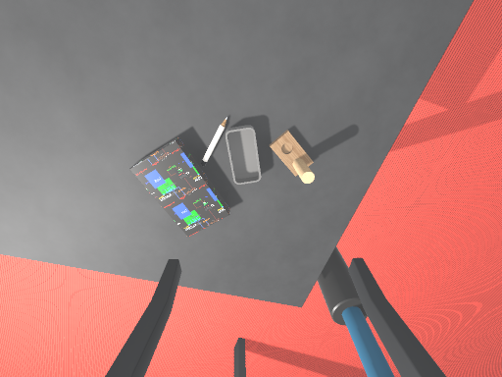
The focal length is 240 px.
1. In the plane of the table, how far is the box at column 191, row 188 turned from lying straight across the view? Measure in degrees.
60
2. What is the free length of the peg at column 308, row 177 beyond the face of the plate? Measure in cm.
5.9
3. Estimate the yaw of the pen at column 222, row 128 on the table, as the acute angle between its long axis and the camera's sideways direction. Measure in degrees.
60
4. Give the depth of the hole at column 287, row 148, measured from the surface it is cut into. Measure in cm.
0.5
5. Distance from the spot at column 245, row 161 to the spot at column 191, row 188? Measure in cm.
9.8
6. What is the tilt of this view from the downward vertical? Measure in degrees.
26
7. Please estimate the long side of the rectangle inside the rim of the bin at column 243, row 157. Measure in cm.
8.3
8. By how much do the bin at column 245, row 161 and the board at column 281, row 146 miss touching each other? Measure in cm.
2.0
